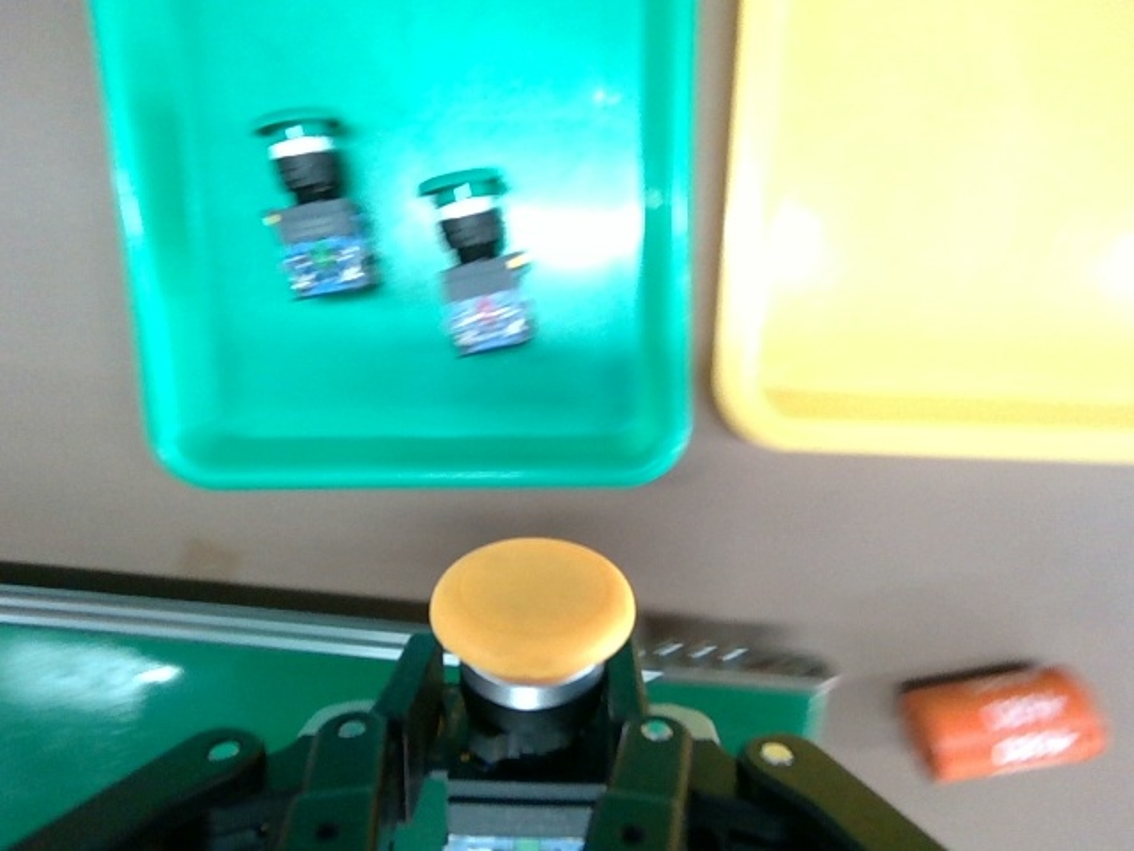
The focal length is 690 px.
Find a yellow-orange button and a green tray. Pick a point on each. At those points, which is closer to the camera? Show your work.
Yellow-orange button: pixel (532, 612), depth ≈ 13.6 cm
Green tray: pixel (585, 355), depth ≈ 33.5 cm
Comparison: 13.6 < 33.5
Closer: yellow-orange button
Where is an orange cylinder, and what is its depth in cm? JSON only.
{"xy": [1000, 722], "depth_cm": 33.9}
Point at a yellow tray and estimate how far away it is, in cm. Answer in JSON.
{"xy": [922, 355], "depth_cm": 33.5}
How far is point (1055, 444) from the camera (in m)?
0.322
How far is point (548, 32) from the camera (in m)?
0.307
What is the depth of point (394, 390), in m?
0.338
